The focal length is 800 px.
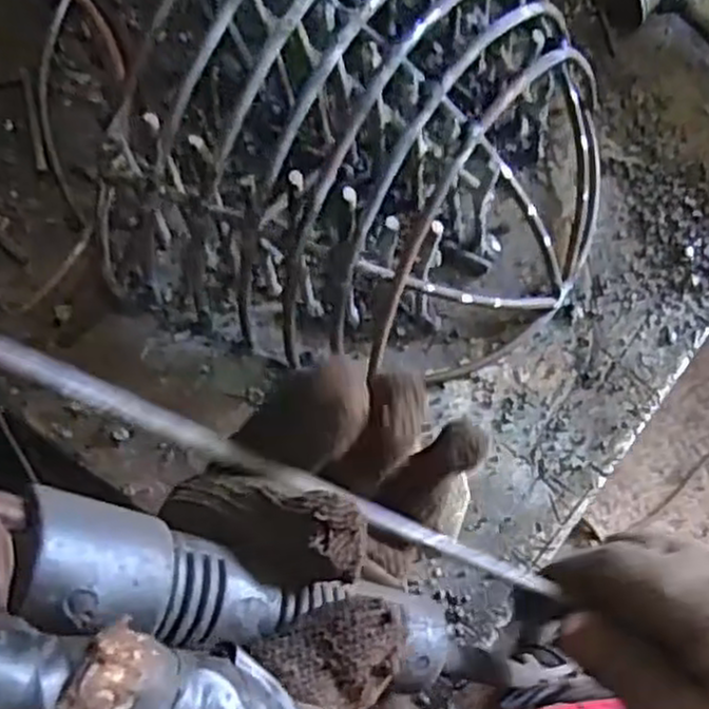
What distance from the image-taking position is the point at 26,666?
5.40 inches

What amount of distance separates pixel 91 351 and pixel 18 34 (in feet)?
0.524

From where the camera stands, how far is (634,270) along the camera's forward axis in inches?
16.17

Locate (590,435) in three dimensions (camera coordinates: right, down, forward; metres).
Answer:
(0.118, 0.041, 0.386)

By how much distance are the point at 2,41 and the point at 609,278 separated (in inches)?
12.34

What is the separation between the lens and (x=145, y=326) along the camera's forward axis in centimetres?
40.8

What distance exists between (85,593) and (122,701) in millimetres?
45

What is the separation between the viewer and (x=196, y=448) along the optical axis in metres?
0.229

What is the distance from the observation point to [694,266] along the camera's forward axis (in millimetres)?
407

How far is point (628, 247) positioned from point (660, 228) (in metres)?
0.021

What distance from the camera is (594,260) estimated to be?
0.413 metres

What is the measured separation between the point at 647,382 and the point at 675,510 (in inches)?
37.90

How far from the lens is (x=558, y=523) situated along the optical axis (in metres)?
0.373

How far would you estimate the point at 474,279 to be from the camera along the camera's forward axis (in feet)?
1.357

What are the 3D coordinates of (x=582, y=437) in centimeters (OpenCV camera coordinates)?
(11.4, 4.2, 38.6)

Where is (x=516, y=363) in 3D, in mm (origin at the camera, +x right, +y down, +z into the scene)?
(82, 6, 398)

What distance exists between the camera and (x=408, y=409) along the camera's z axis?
0.796 ft
